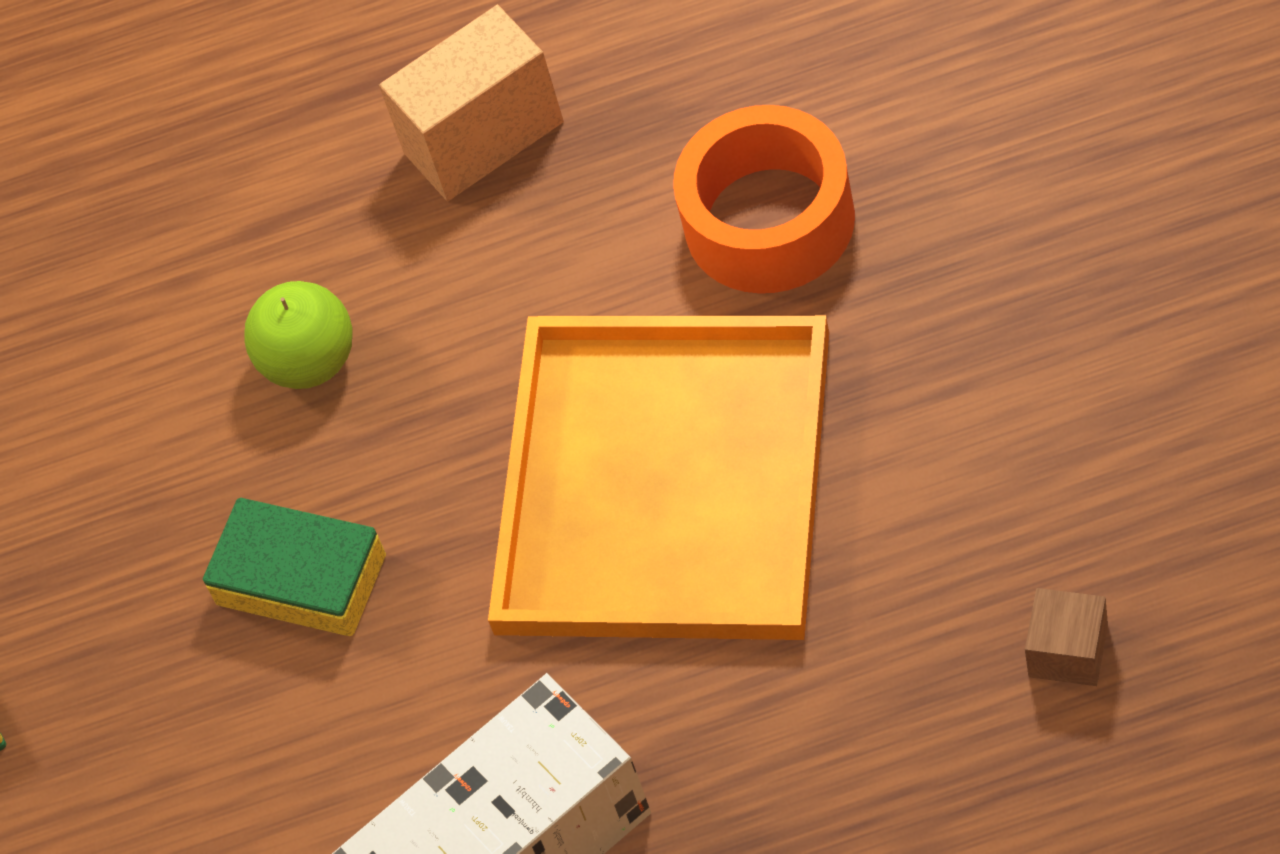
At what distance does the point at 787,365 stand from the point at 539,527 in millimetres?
175

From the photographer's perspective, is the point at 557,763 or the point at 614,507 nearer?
the point at 557,763

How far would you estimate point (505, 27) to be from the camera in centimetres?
214.0

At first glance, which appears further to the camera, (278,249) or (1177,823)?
(278,249)

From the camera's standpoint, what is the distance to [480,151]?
84.92 inches

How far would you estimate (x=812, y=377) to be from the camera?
6.710 ft

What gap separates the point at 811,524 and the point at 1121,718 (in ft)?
0.694

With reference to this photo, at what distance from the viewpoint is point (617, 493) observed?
6.705ft

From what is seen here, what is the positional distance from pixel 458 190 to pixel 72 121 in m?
0.268

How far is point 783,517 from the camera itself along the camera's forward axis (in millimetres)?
2018

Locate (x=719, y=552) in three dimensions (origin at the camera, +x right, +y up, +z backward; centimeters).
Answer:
(4.5, -7.2, -201.3)

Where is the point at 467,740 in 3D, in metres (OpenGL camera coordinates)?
(-0.093, -0.169, -1.898)

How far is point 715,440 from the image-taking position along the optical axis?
2052 millimetres

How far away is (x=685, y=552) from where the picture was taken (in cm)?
201.7

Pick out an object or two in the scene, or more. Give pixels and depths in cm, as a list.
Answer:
- block (1066, 636): 191.7 cm

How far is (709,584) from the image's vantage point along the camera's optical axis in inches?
78.88

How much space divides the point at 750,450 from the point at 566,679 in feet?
0.575

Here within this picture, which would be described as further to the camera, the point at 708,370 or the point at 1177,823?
the point at 708,370
